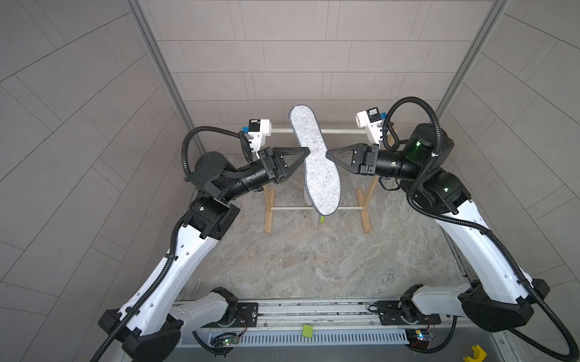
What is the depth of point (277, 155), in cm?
45.9
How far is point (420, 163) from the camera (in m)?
0.428
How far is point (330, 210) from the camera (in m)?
0.496
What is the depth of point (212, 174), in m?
0.380
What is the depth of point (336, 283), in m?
0.811
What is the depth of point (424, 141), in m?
0.395
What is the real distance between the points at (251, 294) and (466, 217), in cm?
70.2
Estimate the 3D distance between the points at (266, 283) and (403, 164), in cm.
64.2
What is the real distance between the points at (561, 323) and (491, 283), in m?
0.090
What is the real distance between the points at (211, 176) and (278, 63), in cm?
68.7
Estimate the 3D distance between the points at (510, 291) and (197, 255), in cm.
54.9
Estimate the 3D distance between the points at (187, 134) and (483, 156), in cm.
96.7
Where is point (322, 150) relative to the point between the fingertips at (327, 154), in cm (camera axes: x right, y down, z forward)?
-0.9, -1.0, 0.8
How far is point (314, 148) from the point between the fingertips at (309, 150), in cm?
1.6
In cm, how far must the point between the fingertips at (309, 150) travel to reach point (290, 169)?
6.2
